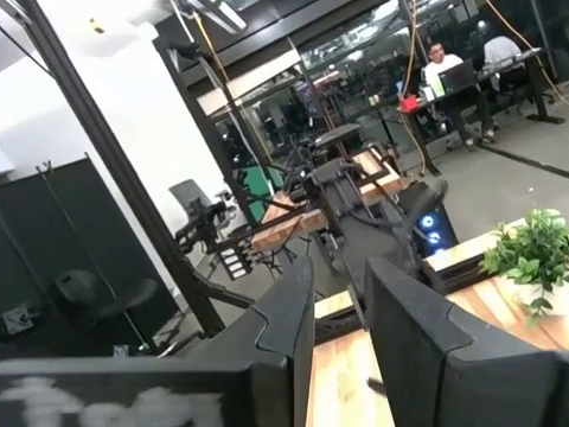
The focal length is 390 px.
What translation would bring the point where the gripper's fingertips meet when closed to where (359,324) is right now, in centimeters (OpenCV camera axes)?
(14.3, 21.7, 70.6)

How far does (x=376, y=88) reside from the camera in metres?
4.69

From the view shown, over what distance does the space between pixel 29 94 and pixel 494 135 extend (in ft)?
16.32

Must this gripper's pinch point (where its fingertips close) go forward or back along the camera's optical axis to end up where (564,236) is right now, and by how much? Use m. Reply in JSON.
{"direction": "forward", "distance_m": 0.459}

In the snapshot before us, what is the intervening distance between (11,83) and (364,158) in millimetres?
3418

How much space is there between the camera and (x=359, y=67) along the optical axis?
4687 millimetres

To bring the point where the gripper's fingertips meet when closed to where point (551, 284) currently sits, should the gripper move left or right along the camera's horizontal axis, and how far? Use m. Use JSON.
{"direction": "right", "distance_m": 0.386}

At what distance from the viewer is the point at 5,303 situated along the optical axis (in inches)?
96.65

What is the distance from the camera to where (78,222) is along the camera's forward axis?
3137 mm

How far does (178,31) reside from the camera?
503.7 cm

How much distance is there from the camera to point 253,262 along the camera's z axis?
207.8 centimetres

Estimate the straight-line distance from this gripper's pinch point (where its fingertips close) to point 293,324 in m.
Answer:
0.04

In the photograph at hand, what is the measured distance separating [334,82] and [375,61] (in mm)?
546

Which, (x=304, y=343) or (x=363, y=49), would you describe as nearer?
(x=304, y=343)

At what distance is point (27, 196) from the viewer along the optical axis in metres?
2.86

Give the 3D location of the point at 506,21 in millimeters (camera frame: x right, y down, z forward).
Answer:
(2551, -2199, 4229)

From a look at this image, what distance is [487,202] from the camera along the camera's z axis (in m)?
3.06

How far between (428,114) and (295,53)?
72.33 inches

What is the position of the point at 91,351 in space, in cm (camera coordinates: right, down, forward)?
(-137.5, 98.9, 285.2)

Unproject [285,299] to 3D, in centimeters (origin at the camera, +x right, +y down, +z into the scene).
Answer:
(0.0, 1.7, 7.9)

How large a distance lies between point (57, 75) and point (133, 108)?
4.02m

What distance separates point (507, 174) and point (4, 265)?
12.894ft

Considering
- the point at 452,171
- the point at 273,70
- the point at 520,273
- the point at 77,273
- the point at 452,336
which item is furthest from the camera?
the point at 273,70

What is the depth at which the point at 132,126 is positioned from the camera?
448.3 centimetres

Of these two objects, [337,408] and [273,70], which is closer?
[337,408]

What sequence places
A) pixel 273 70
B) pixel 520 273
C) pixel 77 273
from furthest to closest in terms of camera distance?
pixel 273 70 → pixel 77 273 → pixel 520 273

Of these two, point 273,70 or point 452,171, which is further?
point 273,70
